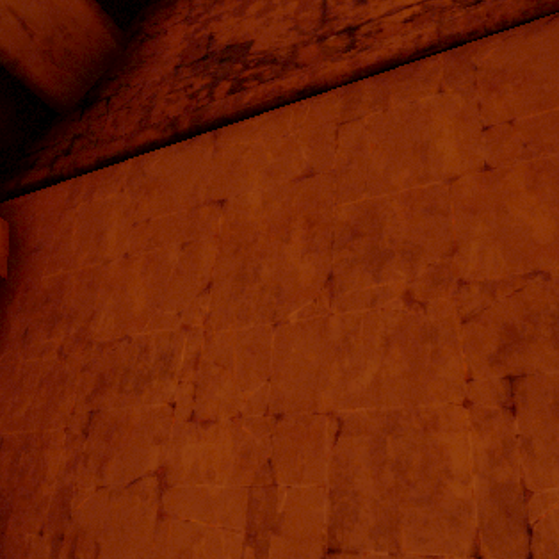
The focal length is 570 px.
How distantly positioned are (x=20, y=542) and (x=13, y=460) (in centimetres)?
65

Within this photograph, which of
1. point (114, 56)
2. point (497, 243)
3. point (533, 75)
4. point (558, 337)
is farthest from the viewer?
point (114, 56)

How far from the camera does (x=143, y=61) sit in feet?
20.2

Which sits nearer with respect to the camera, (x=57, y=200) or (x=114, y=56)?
(x=57, y=200)

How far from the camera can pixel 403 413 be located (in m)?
3.09

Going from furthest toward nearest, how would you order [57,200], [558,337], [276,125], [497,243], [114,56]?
[114,56] > [57,200] > [276,125] > [497,243] > [558,337]

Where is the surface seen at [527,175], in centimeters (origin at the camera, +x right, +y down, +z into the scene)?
(146, -61, 338)

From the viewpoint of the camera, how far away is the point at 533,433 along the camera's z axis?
274 centimetres

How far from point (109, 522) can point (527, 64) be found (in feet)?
13.2

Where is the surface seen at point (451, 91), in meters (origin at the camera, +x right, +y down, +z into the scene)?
(1.18, -1.28, 3.94)

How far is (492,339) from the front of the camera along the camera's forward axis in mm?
3040

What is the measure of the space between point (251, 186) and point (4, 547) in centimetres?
320

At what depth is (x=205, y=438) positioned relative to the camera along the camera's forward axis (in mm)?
3624

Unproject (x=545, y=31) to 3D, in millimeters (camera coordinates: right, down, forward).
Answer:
(1747, -1626, 3785)

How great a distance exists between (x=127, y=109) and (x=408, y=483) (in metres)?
4.64

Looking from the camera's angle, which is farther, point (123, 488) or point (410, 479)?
point (123, 488)

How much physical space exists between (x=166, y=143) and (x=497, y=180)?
3025 millimetres

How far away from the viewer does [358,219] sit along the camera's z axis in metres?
3.82

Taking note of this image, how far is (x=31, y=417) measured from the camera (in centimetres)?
450

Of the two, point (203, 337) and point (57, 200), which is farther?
point (57, 200)

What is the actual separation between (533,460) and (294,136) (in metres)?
2.89

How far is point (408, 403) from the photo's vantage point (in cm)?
310

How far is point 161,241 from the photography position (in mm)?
4697
